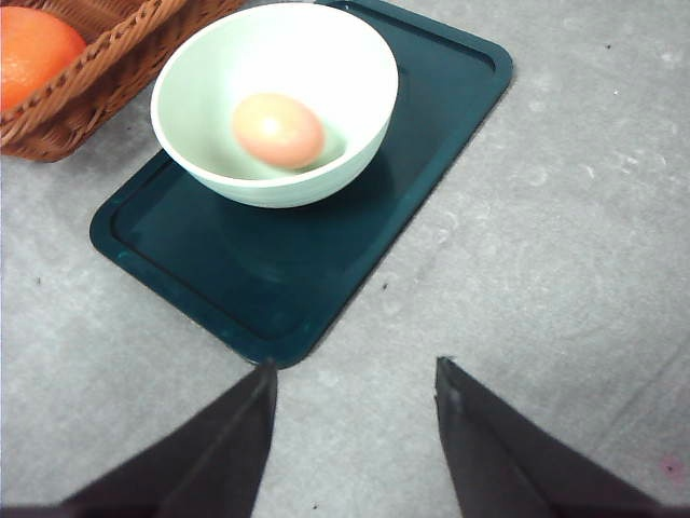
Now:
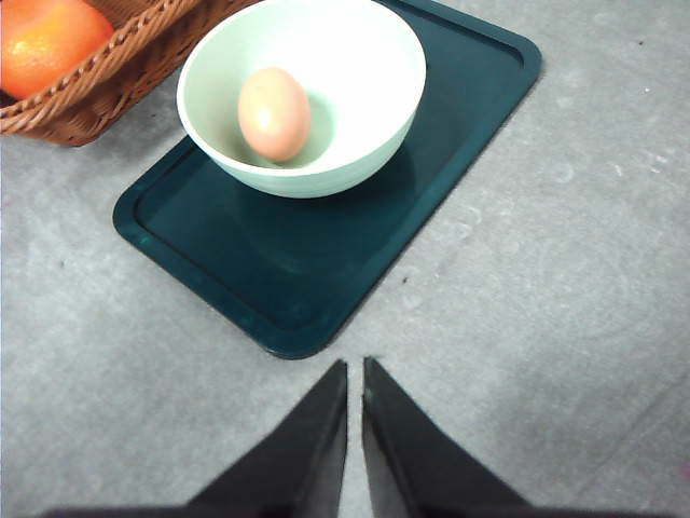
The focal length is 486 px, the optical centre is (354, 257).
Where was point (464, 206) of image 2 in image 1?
[441, 211]
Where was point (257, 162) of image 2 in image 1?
[234, 173]
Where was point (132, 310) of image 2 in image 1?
[111, 325]
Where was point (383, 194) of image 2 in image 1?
[361, 202]
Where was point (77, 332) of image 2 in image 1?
[55, 350]
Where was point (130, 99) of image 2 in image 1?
[105, 113]
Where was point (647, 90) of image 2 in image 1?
[616, 92]
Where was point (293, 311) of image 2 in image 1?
[274, 321]
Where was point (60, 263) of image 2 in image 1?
[37, 280]
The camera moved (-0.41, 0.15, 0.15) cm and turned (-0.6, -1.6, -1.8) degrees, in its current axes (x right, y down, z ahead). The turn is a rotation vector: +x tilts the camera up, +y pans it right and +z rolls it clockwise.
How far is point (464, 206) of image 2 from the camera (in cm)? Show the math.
Match in image 1: (441, 211)
Lens distortion: small
Corrected for the turn = (441, 211) rotated by (0.6, 1.6, 1.8) degrees = (457, 209)
Parallax in x = 457 - 464 = -7 px, too small to triangulate
Estimated depth ≈ 28.8 cm
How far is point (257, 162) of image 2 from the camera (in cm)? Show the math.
Match in image 1: (234, 173)
Lens distortion: small
Corrected for the turn = (234, 173) rotated by (0.6, 1.6, 1.8) degrees = (251, 165)
Parallax in x = 251 - 257 = -6 px, too small to triangulate
Estimated depth ≈ 29.2 cm
